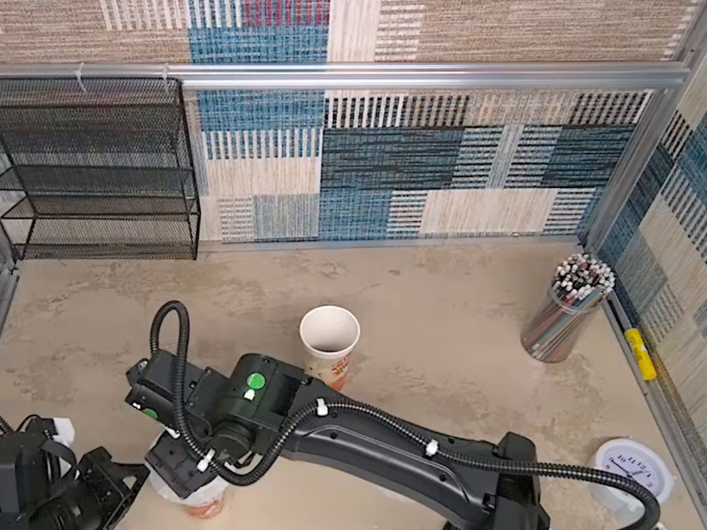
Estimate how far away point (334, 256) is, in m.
1.22
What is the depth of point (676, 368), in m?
1.04
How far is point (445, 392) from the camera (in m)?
1.02
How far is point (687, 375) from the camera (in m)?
1.00
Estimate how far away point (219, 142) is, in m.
1.09
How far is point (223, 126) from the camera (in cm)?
107.0
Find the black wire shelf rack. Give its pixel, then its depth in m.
(72, 167), 1.125 m
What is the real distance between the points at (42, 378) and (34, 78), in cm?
48.8
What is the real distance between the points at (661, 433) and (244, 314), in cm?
71.7
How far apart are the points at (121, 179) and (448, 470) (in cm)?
86.8
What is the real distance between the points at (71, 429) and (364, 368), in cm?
51.8
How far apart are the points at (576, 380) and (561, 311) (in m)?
0.15
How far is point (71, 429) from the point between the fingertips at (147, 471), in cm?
10.4
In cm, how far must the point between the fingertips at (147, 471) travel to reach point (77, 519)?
13.7
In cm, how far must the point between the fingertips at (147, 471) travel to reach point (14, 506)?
21.9
